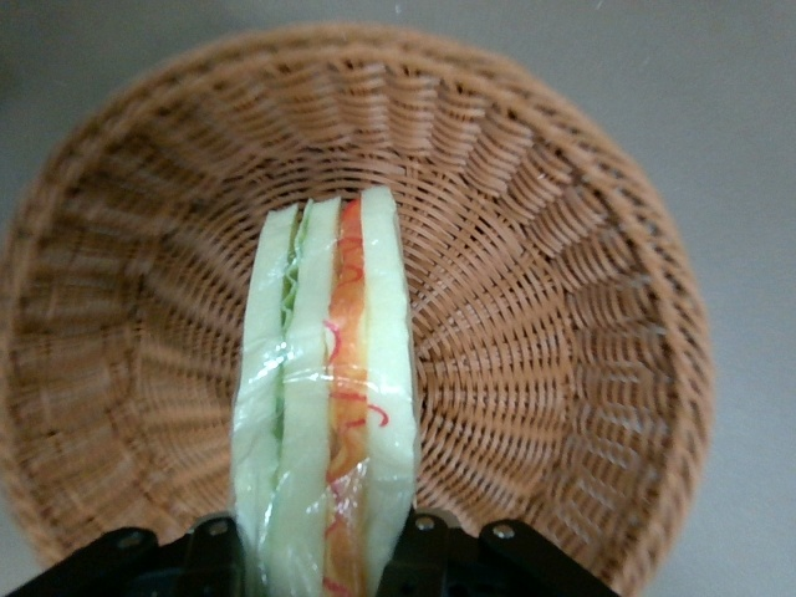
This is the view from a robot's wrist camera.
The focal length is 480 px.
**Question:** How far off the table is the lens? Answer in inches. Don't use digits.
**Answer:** Nine inches

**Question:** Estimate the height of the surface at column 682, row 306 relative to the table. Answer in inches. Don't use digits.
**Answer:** Two inches

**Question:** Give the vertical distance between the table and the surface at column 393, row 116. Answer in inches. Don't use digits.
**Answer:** One inch

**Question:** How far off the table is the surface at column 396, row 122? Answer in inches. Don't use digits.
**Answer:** One inch

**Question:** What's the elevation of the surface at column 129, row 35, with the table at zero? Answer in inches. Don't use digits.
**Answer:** Zero inches

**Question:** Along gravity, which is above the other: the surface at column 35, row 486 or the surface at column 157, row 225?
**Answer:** The surface at column 35, row 486

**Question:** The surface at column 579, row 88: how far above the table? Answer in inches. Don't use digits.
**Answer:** Zero inches

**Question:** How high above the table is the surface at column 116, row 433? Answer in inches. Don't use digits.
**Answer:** One inch

